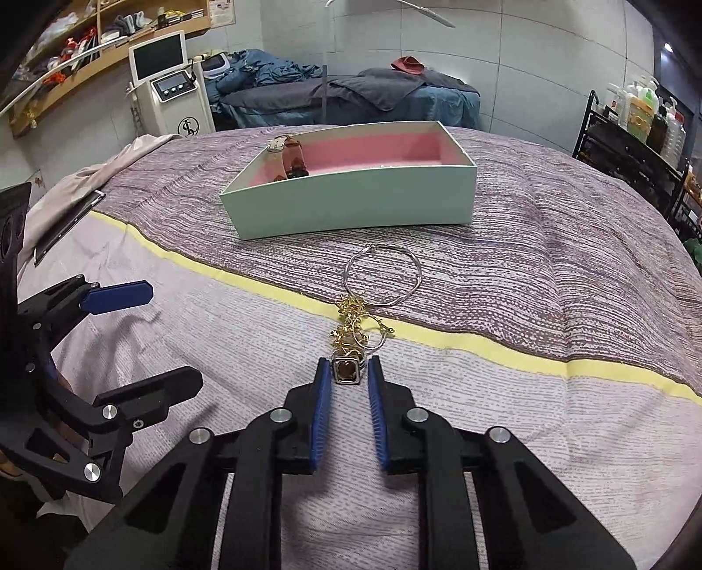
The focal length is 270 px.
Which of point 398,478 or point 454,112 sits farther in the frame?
point 454,112

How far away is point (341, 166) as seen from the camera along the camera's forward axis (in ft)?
0.967

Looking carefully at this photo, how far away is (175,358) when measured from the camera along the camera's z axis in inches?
5.50

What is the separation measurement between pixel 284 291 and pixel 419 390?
0.104m

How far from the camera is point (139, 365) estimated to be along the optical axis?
13.4 centimetres

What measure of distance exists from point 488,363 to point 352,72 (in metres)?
1.950

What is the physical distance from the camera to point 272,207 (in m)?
0.195

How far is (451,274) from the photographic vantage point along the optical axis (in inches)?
6.44

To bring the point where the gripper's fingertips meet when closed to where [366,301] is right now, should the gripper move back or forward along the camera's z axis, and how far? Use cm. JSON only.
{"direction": "forward", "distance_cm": 2.9}

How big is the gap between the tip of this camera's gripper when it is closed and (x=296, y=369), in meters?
0.029

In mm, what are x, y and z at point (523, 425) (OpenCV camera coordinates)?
(75, 57, 90)

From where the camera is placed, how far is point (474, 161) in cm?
26.7

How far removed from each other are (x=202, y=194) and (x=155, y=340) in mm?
230

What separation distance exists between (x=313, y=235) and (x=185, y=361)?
0.438 feet

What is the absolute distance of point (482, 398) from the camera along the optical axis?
105 mm

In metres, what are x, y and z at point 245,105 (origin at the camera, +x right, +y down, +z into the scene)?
(-0.625, -1.120, 1.210)

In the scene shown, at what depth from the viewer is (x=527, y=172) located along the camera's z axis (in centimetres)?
24.6

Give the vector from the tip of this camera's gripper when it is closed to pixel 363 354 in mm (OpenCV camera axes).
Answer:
(5, -8, 2)

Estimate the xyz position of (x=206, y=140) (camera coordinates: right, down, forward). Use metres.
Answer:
(-0.340, -0.363, 0.490)

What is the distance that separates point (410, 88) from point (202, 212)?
0.760m

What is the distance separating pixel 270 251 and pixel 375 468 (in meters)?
0.170

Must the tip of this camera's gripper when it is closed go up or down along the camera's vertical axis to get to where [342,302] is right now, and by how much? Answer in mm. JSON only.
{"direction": "up", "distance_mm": 32}

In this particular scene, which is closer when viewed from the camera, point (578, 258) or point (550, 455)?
point (550, 455)

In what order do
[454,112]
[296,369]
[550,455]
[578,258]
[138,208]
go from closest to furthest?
1. [550,455]
2. [296,369]
3. [578,258]
4. [138,208]
5. [454,112]

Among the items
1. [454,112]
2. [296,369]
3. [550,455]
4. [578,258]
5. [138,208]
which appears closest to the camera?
[550,455]

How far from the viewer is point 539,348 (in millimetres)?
117

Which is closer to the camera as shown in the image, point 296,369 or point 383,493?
point 383,493
